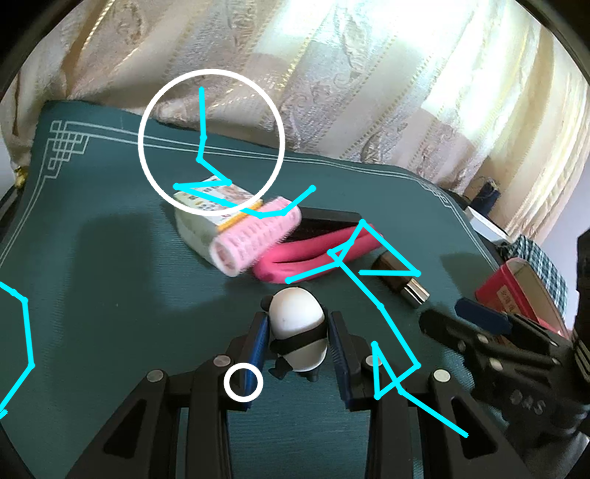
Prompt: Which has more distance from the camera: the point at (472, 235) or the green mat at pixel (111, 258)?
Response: I think the point at (472, 235).

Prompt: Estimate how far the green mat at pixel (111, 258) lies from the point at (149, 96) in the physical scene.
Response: Somewhere around 232 millimetres.

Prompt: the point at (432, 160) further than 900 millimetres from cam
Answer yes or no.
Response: No.

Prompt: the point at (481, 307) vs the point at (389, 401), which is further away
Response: The more distant is the point at (481, 307).

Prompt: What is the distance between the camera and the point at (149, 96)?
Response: 197 millimetres from the camera.

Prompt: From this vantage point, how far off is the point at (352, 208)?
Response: 271 millimetres, roughly.

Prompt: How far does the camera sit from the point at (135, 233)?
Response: It's roughly 163 millimetres from the lens.

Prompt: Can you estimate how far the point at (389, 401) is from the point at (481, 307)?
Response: About 158 millimetres apart.

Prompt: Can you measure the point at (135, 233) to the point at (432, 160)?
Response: I get 570 millimetres.

